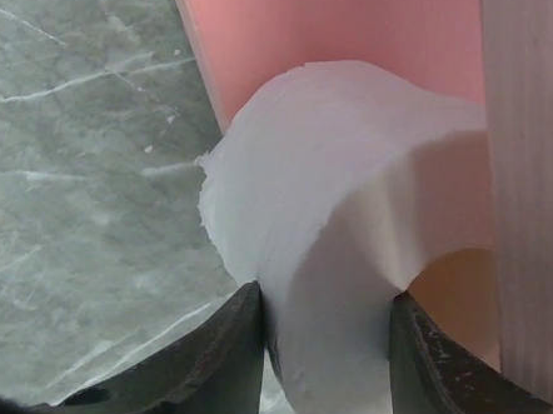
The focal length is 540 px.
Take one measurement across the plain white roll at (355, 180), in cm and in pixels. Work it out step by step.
True size ≈ 8.5 cm
Opposite edges: (274, 362), (402, 79)
Size in the image = sqrt((402 - 274)^2 + (362 - 79)^2) = 311 px
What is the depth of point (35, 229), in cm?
21.9
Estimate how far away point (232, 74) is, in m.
0.202
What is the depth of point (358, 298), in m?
0.129
